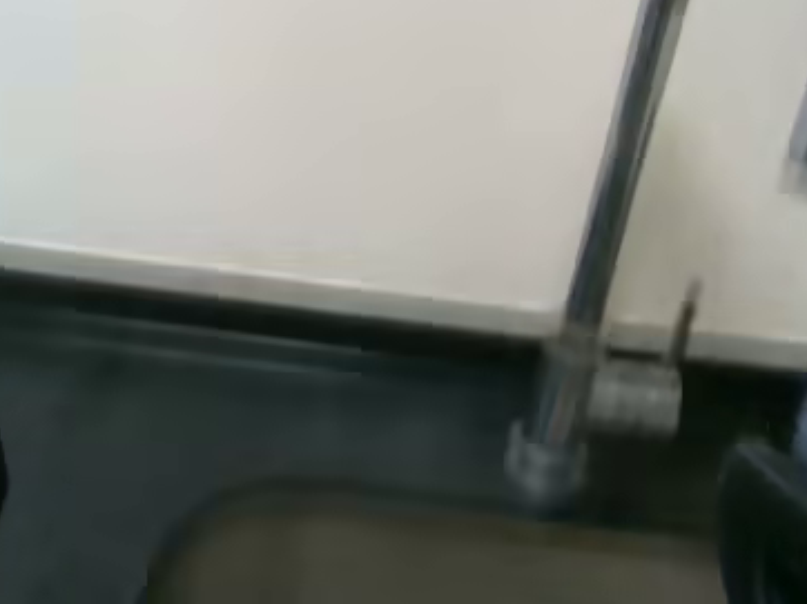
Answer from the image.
Which way to the faucet @ (620, 199) from the tool tip, left or right? Right.
Suppose you drive the end effector forward by 40 centimetres. Would you still come up short of the faucet @ (620, 199)? (yes/no) No.
